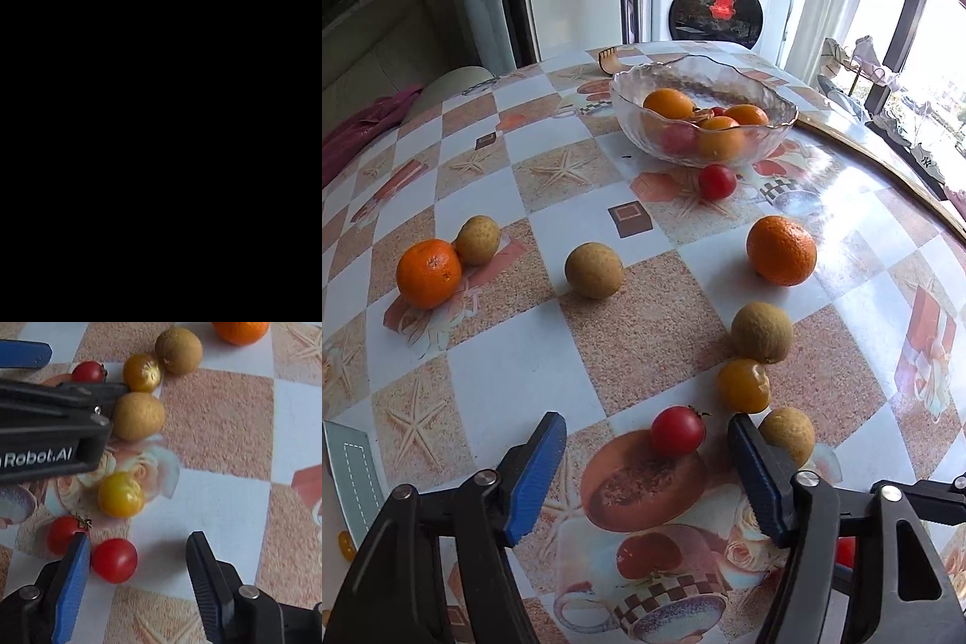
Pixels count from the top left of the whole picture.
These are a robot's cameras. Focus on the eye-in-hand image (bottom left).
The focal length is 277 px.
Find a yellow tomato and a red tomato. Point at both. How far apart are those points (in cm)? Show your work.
Yellow tomato: at (121, 494), depth ≈ 12.4 cm
Red tomato: at (114, 561), depth ≈ 11.7 cm
Offset in the image plane ≈ 2.9 cm
Depth offset = 12.4 − 11.7 = 0.7 cm
Distance = √(offset in the image plane² + depth offset²) = √(2.9² + 0.7²) = 3.0 cm
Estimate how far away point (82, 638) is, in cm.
12.4
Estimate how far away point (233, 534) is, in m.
0.125
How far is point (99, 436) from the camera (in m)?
0.088
